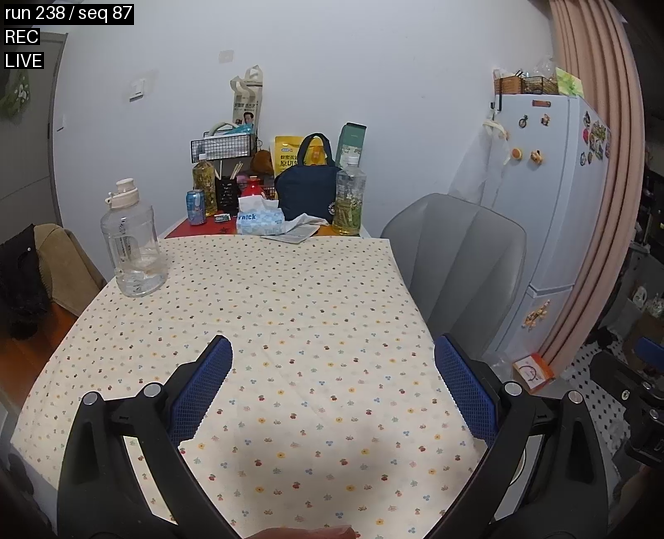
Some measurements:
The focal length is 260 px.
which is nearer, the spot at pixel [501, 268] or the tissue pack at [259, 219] spot at pixel [501, 268]
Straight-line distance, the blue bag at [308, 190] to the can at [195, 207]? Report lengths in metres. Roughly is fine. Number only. 0.38
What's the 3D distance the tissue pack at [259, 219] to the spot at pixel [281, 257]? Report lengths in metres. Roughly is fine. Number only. 0.16
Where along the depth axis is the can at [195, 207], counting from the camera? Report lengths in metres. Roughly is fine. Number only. 0.74
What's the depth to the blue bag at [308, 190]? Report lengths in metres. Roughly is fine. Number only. 0.78
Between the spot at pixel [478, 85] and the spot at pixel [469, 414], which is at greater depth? spot at pixel [478, 85]
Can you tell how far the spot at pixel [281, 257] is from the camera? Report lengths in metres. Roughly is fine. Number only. 0.60
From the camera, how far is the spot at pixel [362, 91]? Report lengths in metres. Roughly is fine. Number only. 0.92
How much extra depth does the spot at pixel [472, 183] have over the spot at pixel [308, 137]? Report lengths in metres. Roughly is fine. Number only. 0.34
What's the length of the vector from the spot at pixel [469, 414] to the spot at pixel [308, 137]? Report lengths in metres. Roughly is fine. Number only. 0.86
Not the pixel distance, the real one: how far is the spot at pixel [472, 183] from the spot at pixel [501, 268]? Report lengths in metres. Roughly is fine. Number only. 0.77
